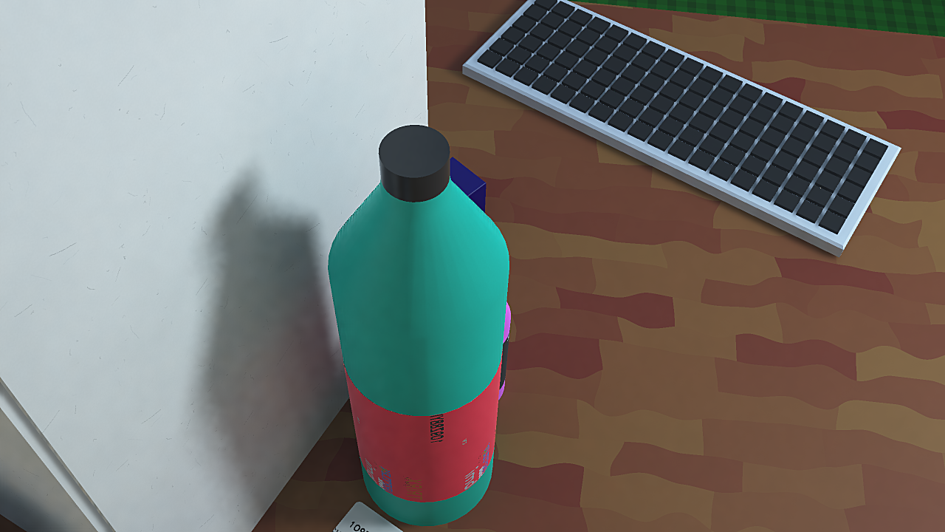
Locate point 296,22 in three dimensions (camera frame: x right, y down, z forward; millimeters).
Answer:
(-77, -106, 431)

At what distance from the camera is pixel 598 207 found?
800 mm

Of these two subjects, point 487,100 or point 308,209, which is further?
point 487,100

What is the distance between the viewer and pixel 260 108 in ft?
1.42

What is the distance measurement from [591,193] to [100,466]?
0.48m

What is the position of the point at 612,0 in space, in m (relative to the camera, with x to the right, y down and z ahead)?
(0.331, -0.627, 2.332)

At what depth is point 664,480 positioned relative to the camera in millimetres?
663

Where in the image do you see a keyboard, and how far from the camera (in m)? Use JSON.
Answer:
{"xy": [688, 119], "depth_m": 0.839}

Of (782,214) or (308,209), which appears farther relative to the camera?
(782,214)

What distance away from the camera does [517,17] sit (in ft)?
3.00

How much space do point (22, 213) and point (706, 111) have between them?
2.070 feet

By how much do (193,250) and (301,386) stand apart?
0.19 metres

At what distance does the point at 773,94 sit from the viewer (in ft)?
2.82

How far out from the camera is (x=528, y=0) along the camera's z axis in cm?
92.9

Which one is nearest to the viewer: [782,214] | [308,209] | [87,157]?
[87,157]

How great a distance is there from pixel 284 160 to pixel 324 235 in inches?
3.23

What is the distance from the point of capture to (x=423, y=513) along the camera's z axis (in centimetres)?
62.4

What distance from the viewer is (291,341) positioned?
56.8 cm
